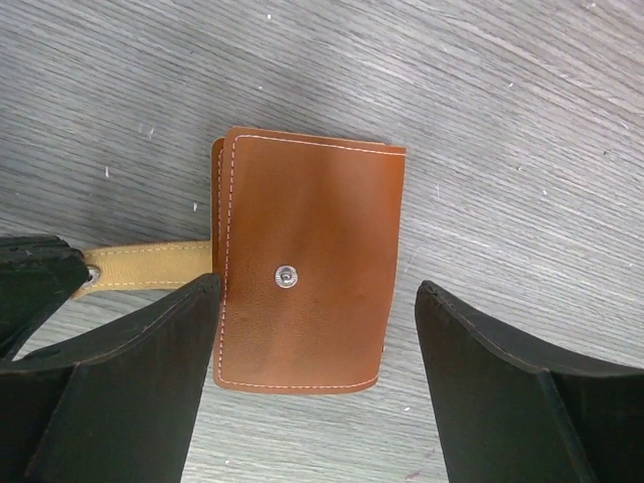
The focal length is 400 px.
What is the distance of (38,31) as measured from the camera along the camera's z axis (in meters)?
0.135

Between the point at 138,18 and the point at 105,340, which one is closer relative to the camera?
the point at 105,340

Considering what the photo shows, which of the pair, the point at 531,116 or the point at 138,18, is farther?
the point at 531,116

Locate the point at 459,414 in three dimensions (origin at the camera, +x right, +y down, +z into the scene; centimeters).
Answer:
(3.5, 4.5, 10.2)

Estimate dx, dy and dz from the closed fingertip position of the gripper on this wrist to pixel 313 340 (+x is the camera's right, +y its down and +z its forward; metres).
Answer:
(-0.001, 0.022, 0.008)

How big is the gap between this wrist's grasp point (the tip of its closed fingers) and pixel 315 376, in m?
0.040

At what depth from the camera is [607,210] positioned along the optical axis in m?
0.194

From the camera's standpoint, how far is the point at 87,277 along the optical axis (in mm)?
140

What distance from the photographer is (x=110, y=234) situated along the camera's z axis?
155 mm

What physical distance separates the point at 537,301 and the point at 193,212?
17.2cm

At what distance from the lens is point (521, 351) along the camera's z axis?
0.081 metres

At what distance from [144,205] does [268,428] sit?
118mm

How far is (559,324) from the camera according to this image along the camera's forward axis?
205 mm

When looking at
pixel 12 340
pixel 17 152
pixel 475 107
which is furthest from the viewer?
pixel 475 107

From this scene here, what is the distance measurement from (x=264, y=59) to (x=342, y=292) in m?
0.094

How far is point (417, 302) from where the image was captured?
0.149m

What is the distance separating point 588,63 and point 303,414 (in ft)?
0.682

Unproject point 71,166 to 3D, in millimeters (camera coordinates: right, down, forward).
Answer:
(-94, -28, 147)

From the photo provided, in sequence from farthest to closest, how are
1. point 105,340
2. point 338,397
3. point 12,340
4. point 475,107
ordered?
point 338,397 > point 475,107 > point 12,340 > point 105,340

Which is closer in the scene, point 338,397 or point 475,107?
point 475,107

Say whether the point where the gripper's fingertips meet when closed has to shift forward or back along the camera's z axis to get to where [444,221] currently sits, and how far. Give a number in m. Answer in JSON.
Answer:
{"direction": "forward", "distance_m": 0.030}

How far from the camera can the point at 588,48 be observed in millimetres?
172

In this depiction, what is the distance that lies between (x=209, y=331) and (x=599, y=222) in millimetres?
191

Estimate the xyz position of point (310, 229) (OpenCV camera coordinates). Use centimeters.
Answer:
(-0.5, -0.4, 14.6)

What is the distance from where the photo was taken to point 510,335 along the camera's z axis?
0.092 meters

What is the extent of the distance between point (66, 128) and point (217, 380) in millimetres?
112

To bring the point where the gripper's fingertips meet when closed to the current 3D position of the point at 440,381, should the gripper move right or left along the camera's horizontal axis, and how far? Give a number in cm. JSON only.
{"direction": "right", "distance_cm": 3.8}
